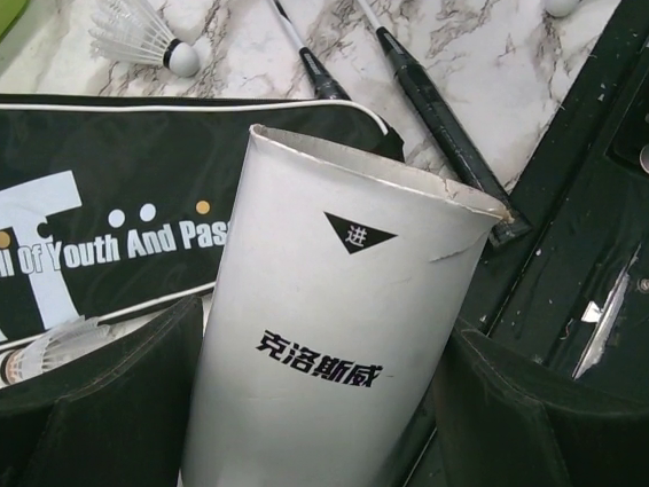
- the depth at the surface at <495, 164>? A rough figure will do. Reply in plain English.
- Along the camera's viewing axis, the surface at <495, 164> is 35 cm out.
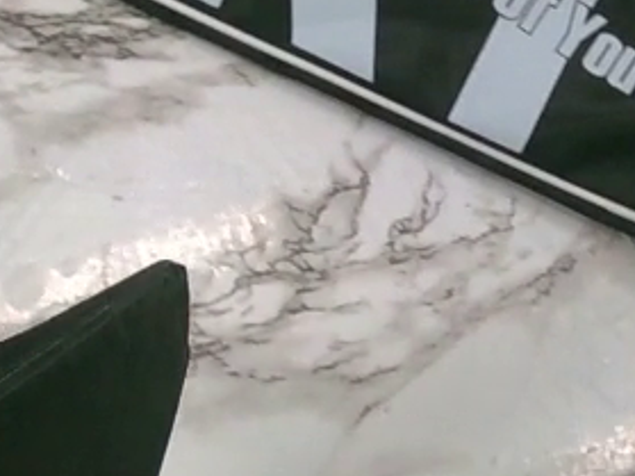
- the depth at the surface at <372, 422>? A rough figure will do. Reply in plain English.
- Along the camera's viewing axis, the surface at <372, 422> is 32 cm out.
